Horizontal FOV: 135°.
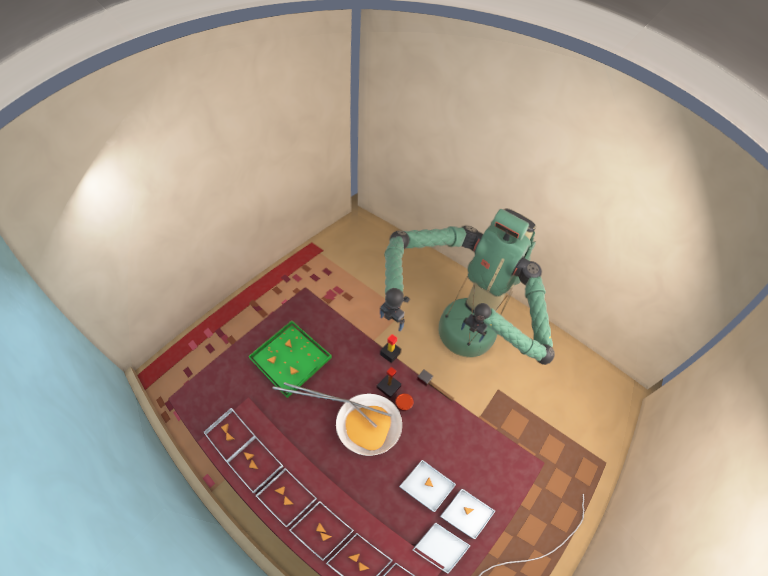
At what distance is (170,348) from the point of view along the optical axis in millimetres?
2563

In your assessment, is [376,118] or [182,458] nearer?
[182,458]

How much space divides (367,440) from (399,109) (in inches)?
107.01

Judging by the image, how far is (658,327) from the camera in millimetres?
2127

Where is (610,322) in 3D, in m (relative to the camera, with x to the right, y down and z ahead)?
(2.080, 0.317, 2.489)

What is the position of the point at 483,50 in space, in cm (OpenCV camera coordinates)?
(73.3, -174.9, 188.4)

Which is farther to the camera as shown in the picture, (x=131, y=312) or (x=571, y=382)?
(x=571, y=382)

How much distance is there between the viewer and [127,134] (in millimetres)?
1444

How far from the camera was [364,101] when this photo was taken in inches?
114.64

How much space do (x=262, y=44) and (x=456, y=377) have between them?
3032 millimetres

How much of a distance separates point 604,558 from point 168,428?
3.476 metres

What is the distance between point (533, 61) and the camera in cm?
171.1

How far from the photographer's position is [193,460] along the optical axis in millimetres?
1976

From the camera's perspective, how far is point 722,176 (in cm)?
119.8

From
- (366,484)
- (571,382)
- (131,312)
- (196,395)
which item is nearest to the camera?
(366,484)

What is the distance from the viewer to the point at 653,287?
2.010 meters

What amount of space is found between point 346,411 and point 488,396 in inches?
54.25

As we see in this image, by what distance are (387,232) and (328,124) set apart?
140.0 cm

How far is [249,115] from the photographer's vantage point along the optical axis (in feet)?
6.951

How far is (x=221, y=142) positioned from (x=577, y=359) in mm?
3629

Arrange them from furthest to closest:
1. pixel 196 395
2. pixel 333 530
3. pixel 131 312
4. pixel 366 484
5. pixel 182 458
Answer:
pixel 131 312
pixel 182 458
pixel 196 395
pixel 366 484
pixel 333 530

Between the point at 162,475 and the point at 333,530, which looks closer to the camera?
the point at 333,530

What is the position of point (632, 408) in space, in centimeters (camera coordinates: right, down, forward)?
(241.2, 116.9, 237.5)
